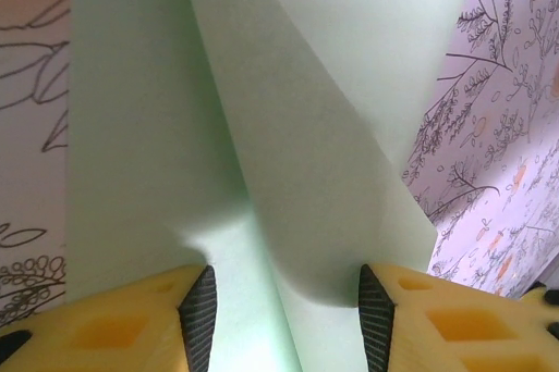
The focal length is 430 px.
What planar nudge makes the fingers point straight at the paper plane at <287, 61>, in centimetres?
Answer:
0.0 cm left, then 4.8 cm up
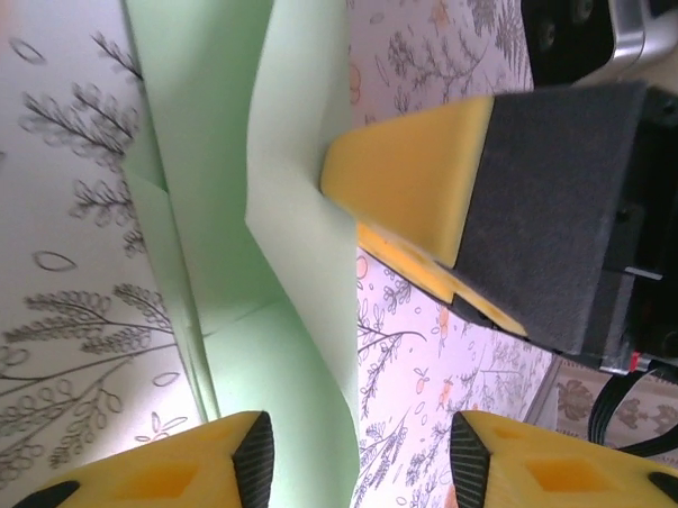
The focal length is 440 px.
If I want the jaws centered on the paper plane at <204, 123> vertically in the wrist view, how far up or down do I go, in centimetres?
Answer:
5.8 cm up
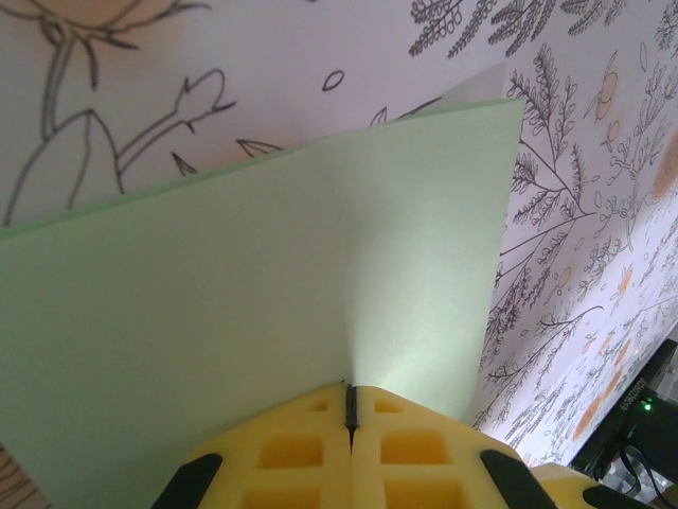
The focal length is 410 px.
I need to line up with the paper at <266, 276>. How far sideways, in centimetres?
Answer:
1.4 cm left
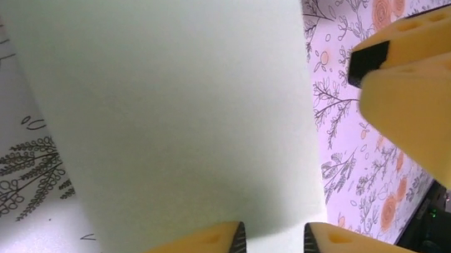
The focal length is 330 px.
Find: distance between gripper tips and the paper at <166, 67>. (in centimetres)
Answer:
5.8 cm
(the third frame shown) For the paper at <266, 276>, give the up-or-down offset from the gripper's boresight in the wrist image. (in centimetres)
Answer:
3.9 cm up
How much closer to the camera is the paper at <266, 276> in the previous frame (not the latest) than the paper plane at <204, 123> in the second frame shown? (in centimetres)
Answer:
3.9 cm
